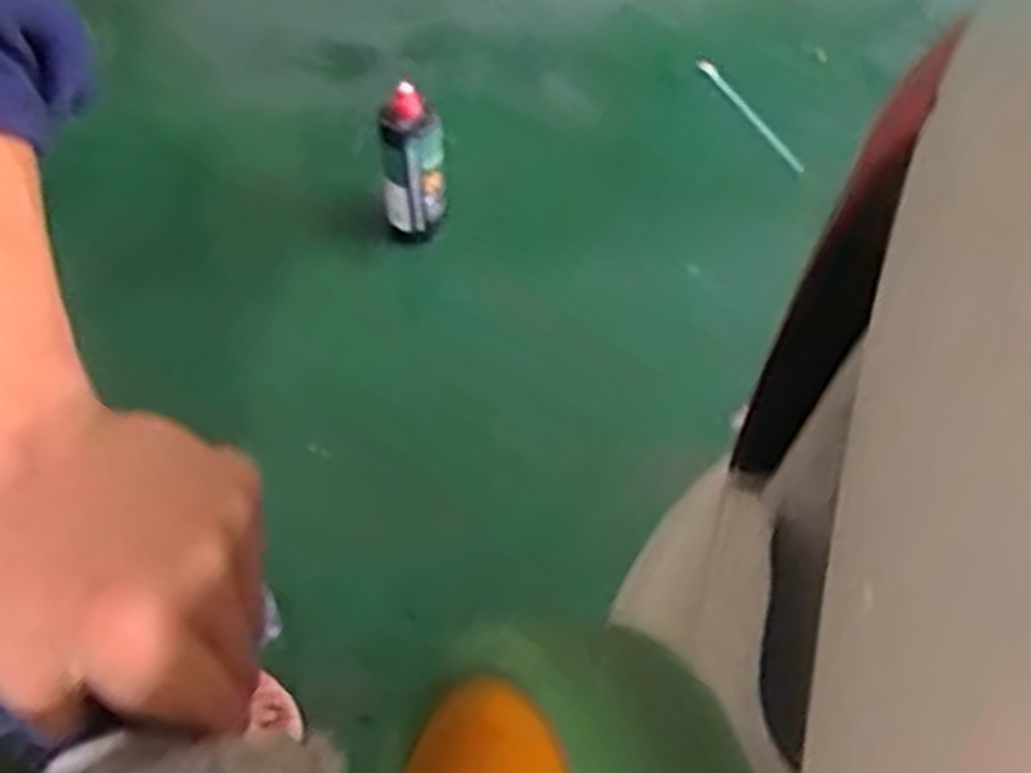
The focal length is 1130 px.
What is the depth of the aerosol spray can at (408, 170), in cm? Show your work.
Edge pixels: (404, 79), (418, 241)
Real span ≈ 22.1 cm
Span in pixels = √((418 - 404)² + (241 - 79)²) = 163 px
Depth = focal length · real span / span in pixels = 1130 · 22.1 / 163 = 153.2 cm
